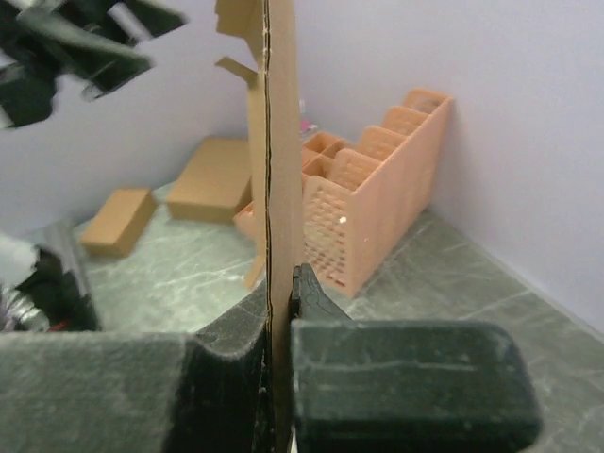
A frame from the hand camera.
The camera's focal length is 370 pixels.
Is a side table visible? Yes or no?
No.
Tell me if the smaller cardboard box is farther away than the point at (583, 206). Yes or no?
Yes.
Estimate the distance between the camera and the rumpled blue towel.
I don't see any rumpled blue towel in this image.
